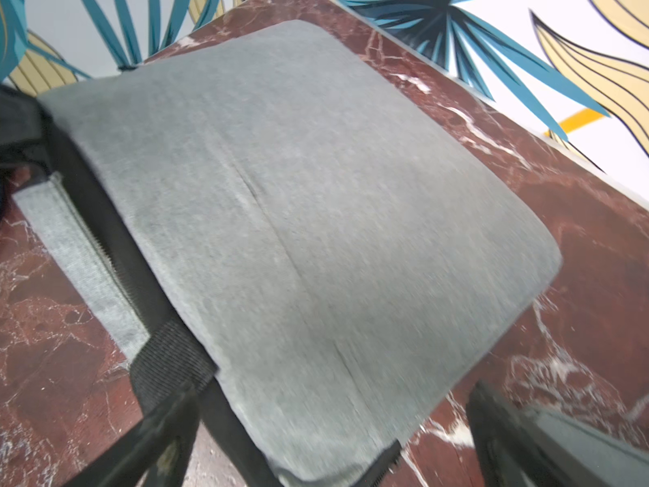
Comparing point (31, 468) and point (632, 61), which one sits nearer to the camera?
point (31, 468)

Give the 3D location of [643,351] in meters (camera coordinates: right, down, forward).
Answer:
(0.293, 0.092, 0.241)

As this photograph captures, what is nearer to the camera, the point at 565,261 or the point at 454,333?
the point at 454,333

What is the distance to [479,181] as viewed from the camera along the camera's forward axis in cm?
27.0

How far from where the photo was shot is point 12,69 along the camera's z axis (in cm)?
34.7

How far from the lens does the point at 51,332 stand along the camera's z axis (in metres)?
0.26

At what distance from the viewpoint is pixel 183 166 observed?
17.4cm

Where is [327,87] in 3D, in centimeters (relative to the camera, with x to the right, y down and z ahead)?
(0.4, -15.9, 29.6)

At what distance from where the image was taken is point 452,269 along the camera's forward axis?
235mm

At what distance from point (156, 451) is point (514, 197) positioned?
32.6 centimetres

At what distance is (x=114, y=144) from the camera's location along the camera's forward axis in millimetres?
160

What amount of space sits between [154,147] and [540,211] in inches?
14.26

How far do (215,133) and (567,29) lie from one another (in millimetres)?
368

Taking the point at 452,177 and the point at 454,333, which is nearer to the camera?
the point at 454,333

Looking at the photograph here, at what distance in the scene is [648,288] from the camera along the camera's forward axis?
0.26 metres

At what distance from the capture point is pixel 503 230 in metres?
0.26

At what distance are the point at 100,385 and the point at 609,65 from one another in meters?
0.56
